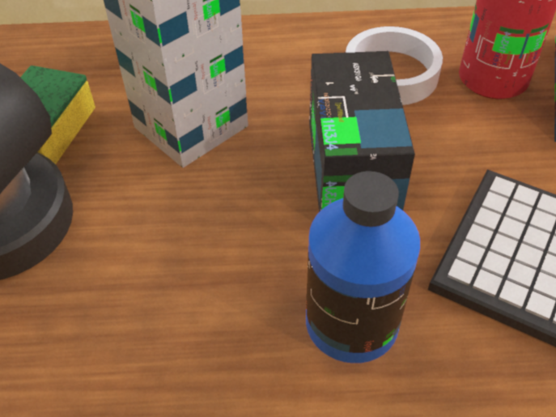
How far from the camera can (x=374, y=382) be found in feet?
1.417

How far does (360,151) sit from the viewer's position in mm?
460

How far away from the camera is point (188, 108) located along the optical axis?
52.2cm

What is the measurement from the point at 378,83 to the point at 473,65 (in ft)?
0.462

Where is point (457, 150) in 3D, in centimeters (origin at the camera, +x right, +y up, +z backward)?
(16.0, 5.2, -57.2)

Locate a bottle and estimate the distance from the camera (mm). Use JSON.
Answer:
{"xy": [360, 270], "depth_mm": 365}

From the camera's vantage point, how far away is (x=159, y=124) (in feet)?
1.793

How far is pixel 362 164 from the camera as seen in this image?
1.524 feet

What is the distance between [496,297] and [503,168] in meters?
0.145

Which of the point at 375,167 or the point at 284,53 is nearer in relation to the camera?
the point at 375,167

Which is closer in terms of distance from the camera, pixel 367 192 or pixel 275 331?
pixel 367 192

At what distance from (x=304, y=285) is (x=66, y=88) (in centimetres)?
27.9

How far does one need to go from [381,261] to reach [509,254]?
16.0 cm

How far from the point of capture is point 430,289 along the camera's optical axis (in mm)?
473

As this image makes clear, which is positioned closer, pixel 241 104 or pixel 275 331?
pixel 275 331

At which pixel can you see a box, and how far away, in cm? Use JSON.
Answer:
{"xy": [357, 122], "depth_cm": 47.9}

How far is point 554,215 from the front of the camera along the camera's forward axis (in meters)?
0.503

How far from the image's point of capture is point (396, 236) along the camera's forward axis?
0.366 metres

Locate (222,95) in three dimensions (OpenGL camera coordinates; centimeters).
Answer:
(-4.7, 9.5, -54.3)
